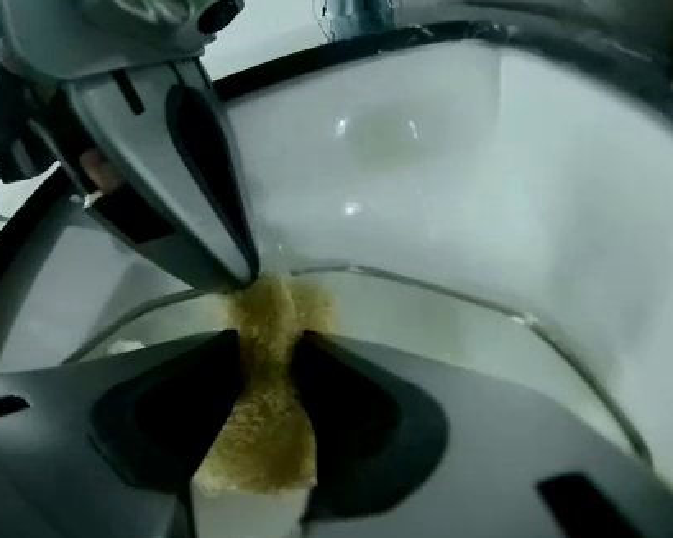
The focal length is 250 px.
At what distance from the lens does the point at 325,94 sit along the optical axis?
13.3cm

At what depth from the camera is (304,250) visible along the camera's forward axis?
0.16 metres

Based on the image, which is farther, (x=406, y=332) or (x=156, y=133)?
(x=406, y=332)

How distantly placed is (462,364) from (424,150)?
0.460 feet

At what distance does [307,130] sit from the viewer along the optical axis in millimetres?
143

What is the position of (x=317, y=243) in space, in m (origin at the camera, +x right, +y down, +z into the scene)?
(-0.012, -0.017, 0.165)

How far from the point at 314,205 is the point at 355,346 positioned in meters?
0.10

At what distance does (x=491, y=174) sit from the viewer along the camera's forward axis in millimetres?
173

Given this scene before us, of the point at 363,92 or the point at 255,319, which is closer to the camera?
the point at 255,319

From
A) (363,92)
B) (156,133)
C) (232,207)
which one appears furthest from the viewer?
(363,92)

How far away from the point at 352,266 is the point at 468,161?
0.11 m

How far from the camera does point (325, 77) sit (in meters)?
0.13

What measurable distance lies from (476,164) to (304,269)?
0.15 meters

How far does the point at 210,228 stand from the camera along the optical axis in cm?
7.3

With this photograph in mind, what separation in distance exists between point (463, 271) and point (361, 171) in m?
0.10

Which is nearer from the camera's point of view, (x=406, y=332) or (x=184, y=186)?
(x=184, y=186)

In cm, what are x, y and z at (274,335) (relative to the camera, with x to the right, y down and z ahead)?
(-2.6, 3.0, 10.7)

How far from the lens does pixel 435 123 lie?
0.510 ft

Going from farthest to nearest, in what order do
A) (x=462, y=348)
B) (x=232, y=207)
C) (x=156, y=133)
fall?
(x=462, y=348)
(x=232, y=207)
(x=156, y=133)

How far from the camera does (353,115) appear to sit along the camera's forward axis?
143 millimetres

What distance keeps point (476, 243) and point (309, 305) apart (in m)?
0.13

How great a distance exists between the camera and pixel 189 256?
7.0 cm

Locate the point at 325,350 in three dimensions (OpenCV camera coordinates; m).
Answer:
(-0.003, 0.029, 0.090)
